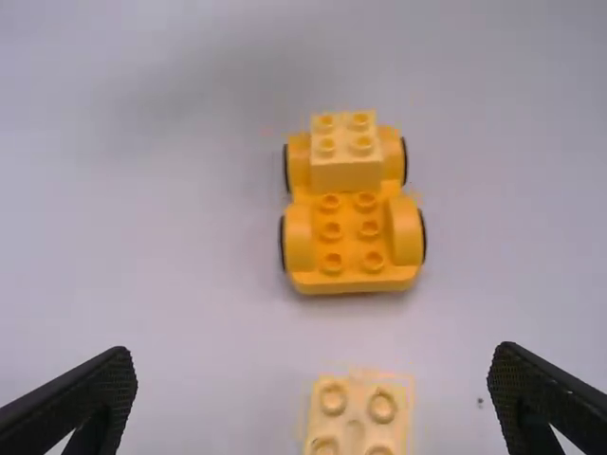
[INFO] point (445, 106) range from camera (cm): 23.7
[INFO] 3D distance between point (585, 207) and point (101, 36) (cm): 40.2
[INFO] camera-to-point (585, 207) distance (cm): 18.3
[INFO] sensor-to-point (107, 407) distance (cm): 8.2
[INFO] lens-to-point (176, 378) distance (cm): 15.1
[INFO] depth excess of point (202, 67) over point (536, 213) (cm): 10.7
